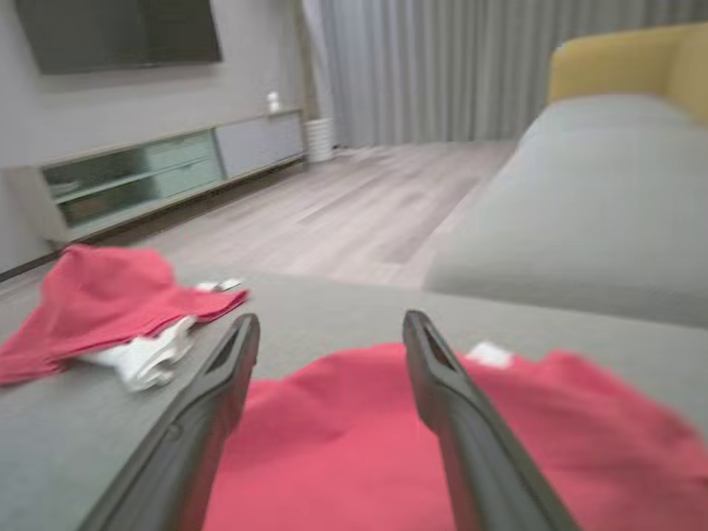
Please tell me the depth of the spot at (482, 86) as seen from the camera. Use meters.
3.30
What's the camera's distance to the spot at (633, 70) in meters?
2.11
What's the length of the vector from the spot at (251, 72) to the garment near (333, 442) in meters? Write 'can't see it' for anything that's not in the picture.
3.28
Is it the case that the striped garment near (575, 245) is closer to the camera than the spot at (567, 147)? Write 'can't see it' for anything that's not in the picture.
can't see it
